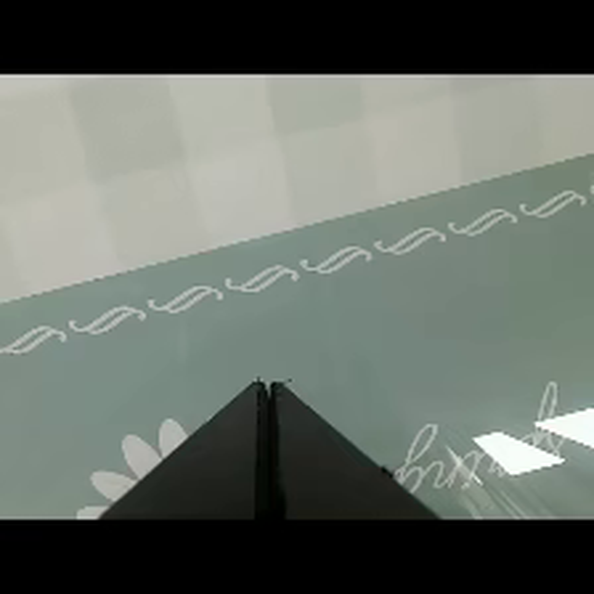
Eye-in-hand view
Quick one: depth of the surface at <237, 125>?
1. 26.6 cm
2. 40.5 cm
1

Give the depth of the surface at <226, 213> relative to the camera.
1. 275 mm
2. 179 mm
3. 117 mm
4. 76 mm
1

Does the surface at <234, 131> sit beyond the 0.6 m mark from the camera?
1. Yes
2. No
2

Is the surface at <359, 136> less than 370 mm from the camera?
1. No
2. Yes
2

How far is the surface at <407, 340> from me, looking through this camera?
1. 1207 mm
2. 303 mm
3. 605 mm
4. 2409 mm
2

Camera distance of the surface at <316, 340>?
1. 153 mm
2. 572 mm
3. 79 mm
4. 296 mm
4

